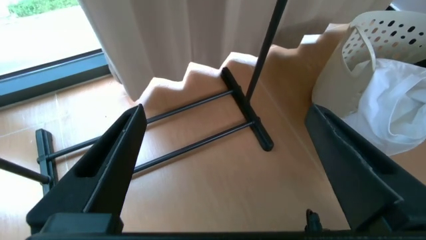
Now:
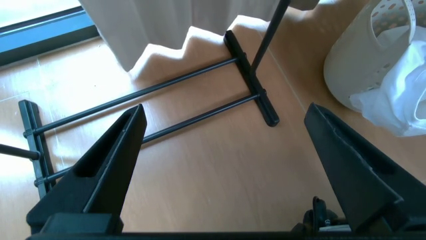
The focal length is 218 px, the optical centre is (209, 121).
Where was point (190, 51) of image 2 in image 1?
[190, 84]
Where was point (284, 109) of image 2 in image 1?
[278, 135]
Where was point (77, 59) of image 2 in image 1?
[90, 94]
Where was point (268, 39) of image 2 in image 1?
[257, 72]
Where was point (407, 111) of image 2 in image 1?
[383, 129]
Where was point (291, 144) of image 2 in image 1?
[287, 167]
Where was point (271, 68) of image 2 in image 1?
[264, 98]
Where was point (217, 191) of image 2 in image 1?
[217, 213]
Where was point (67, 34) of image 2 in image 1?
[84, 72]
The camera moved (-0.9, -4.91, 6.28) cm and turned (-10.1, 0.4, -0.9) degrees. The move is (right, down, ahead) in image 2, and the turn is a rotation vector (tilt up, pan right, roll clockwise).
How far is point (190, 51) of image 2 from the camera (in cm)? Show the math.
Same point in image 1: (190, 84)
Lens distortion: small
Without the rotation = (190, 84) rotated by (10.1, -0.4, 0.9) degrees = (188, 42)
Shift in y = 42 − 51 = -9 px, too small to triangulate
Estimated depth ≈ 84.9 cm
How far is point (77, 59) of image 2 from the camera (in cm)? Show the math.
Same point in image 1: (90, 94)
Lens distortion: small
Without the rotation = (90, 94) rotated by (10.1, -0.4, 0.9) degrees = (84, 51)
Shift in y = 51 − 59 = -8 px, too small to triangulate
Estimated depth ≈ 80.2 cm
